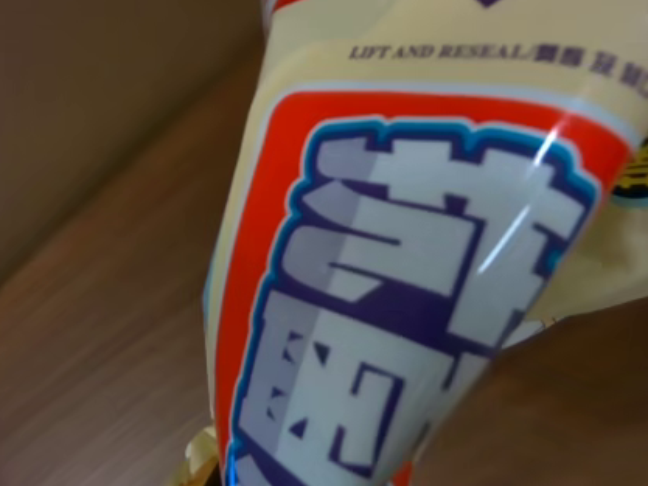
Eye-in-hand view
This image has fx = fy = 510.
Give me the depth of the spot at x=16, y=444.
~30.7 centimeters

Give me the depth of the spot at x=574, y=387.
~22.8 centimeters

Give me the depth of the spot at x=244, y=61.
~33.4 centimeters

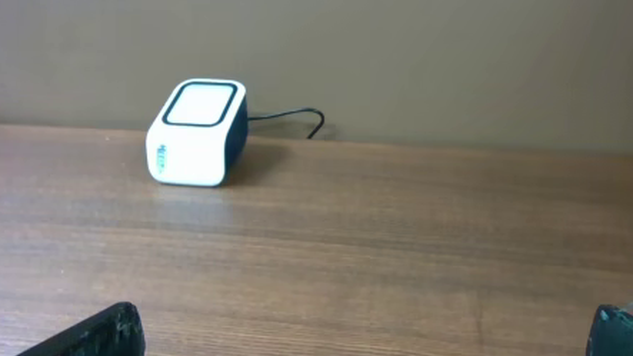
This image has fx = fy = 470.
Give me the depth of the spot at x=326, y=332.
~34.0 centimeters

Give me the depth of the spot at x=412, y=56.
~57.0 centimeters

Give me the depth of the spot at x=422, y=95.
~59.1 centimeters

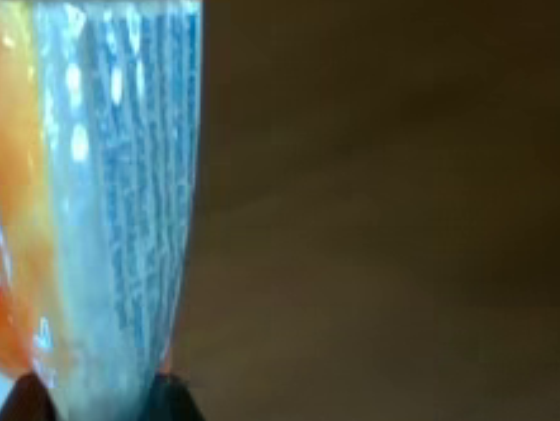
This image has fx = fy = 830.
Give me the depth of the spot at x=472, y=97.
~40.1 centimeters

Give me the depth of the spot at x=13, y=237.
~8.2 centimeters

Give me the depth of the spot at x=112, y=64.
~7.9 centimeters

